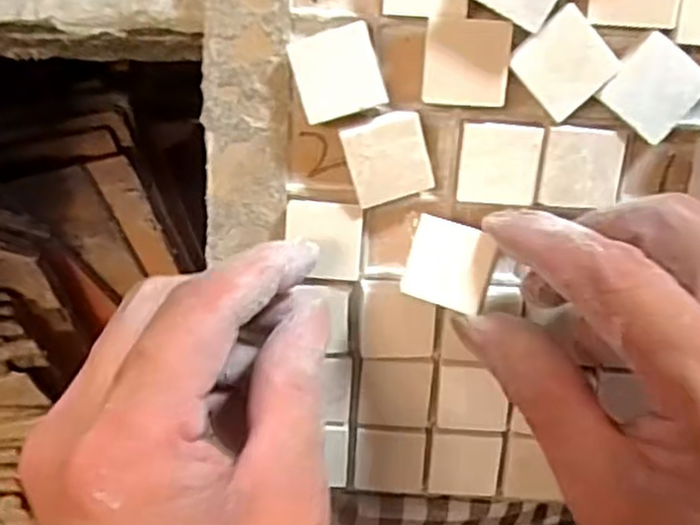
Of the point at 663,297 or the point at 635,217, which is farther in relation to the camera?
the point at 635,217

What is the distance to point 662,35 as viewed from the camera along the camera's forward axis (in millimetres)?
219

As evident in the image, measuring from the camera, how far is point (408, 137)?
0.755 feet

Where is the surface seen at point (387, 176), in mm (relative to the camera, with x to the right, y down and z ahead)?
(12, -27, 233)

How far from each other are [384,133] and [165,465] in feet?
0.389

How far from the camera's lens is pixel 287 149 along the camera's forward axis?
244 millimetres

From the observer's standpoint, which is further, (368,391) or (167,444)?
(368,391)

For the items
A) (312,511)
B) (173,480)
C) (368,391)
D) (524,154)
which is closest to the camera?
(173,480)

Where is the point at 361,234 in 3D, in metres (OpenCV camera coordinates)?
(0.004, -0.010, 0.251)

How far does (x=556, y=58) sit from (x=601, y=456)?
115 mm

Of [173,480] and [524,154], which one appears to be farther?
[524,154]

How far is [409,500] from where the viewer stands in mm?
288

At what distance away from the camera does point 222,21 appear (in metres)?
0.230

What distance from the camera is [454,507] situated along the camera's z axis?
0.289 metres

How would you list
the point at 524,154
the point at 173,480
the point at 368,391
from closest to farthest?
1. the point at 173,480
2. the point at 524,154
3. the point at 368,391

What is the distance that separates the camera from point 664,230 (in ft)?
0.623

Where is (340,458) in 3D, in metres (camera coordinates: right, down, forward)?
(-0.004, 0.073, 0.273)

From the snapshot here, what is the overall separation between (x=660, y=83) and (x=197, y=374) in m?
0.161

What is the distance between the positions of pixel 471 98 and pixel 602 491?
0.392 ft

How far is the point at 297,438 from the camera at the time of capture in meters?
0.195

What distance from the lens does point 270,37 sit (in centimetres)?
23.1

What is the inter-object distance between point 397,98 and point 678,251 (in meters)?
0.099

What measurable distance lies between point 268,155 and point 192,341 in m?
0.084
